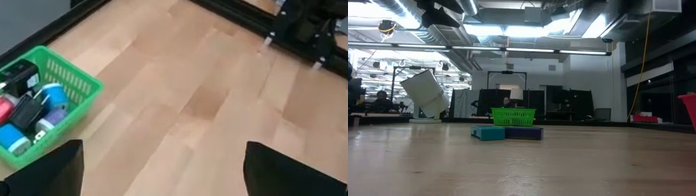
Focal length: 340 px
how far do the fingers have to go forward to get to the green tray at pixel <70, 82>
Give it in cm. 34.7
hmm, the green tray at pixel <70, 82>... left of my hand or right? left
